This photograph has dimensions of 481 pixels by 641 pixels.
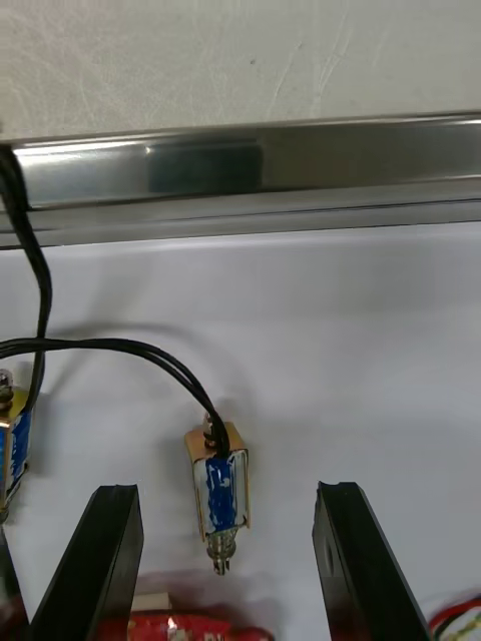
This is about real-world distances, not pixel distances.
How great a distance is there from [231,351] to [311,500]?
0.205ft

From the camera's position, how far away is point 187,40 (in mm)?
91

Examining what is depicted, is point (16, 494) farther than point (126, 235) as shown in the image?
Yes

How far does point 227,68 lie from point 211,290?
5.5 centimetres

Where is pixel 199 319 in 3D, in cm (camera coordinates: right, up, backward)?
(-0.9, -0.3, -11.0)

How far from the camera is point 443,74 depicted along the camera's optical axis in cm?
9.8

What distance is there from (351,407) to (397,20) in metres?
0.104

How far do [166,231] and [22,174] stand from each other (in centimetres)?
3.7

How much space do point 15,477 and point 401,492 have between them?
4.89 inches

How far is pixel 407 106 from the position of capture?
0.099m

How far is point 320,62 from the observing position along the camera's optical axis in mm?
95

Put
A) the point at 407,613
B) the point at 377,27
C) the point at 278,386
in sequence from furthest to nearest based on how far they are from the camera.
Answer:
1. the point at 278,386
2. the point at 377,27
3. the point at 407,613

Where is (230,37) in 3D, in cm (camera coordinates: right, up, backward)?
(0.0, 6.4, -9.2)

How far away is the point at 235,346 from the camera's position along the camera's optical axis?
11.4cm

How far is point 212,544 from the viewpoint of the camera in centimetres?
11.9

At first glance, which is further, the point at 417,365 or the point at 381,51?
the point at 417,365

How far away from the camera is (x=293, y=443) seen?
12.6 centimetres

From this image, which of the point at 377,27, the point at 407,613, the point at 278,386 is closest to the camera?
the point at 407,613

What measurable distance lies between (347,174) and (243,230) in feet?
0.115

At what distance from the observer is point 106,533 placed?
84 mm

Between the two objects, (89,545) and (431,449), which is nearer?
(89,545)

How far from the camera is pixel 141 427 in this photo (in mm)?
119

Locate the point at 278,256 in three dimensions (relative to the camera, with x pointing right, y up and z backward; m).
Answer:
(0.013, 0.015, -0.107)
